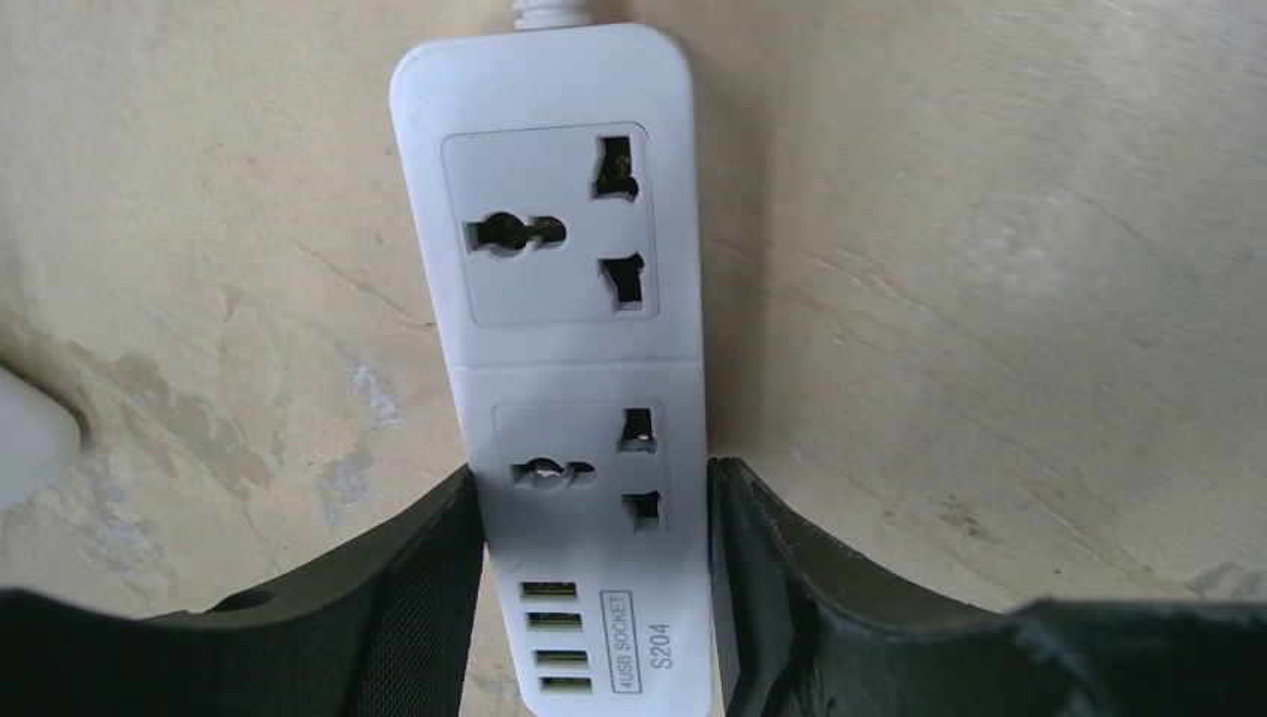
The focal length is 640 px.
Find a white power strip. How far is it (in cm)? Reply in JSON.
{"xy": [575, 344], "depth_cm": 11.5}
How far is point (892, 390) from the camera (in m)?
0.143
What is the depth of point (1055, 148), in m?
0.115
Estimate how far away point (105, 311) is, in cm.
19.0
